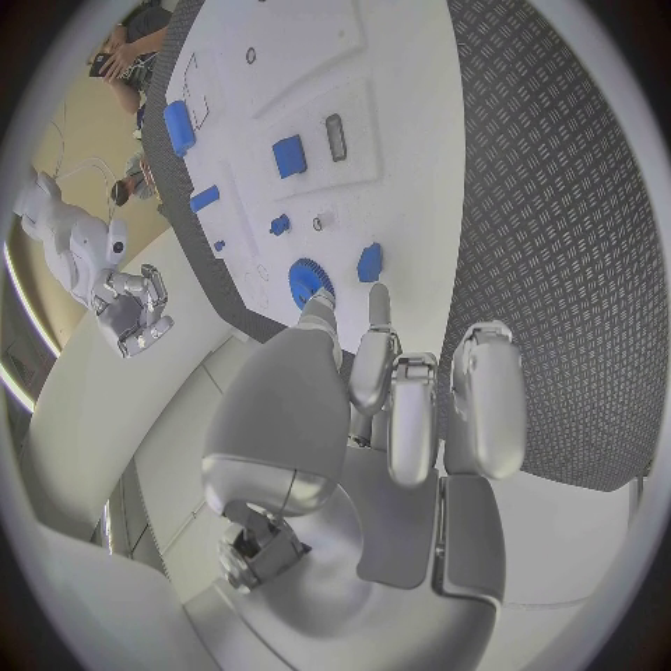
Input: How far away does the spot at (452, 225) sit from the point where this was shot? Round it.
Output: 10 cm
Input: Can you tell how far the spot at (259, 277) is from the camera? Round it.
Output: 27 cm
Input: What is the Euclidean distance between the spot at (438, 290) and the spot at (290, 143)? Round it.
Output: 14 cm
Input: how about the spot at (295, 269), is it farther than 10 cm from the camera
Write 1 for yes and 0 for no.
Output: 1
